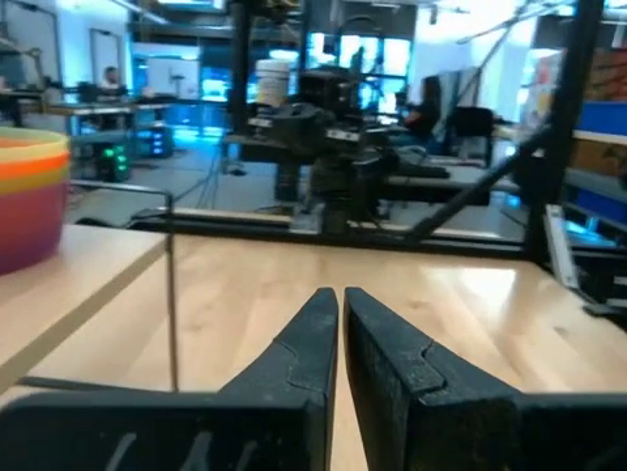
When pixel [397, 386] and pixel [80, 98] are compared by camera distance, the farther is pixel [80, 98].
From pixel [80, 98] to pixel [397, 386] it is 551 centimeters.
Pixel [99, 29] has a depth from the camera of 481 centimeters.
Of pixel [410, 448] and pixel [67, 75], the one sitting further away is pixel [67, 75].
